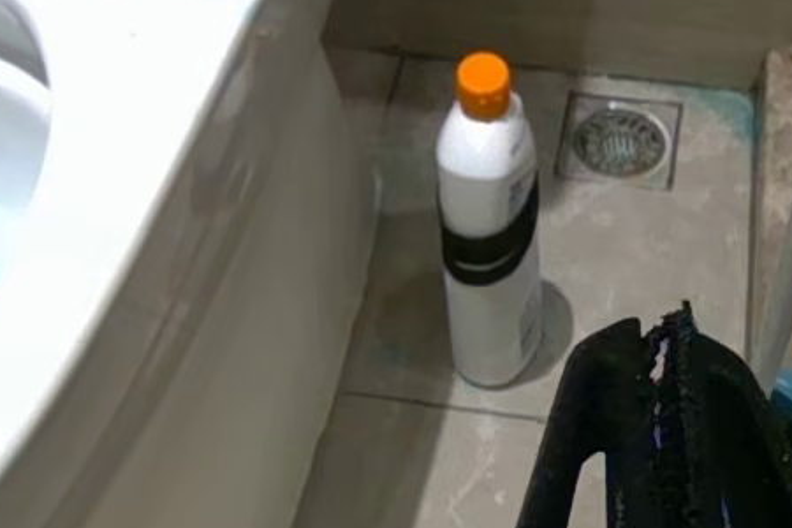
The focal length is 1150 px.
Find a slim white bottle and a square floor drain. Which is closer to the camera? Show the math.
Slim white bottle: pixel (486, 146), depth ≈ 67.2 cm
Square floor drain: pixel (618, 134), depth ≈ 101.0 cm
Depths: 67.2 < 101.0
Answer: slim white bottle
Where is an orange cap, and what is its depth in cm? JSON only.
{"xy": [486, 76], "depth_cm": 66.1}
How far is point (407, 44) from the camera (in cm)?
105.8
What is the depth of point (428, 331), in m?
0.896
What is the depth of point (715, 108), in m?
1.023
